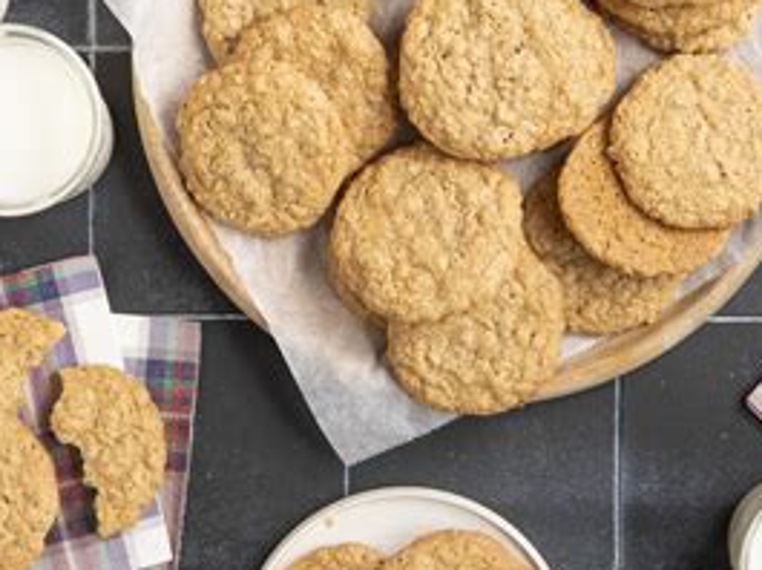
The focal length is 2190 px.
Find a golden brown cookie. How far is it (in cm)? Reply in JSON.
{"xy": [501, 64], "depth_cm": 75.4}
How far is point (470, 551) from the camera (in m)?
0.810
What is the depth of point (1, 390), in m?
0.800
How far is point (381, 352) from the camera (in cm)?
80.2
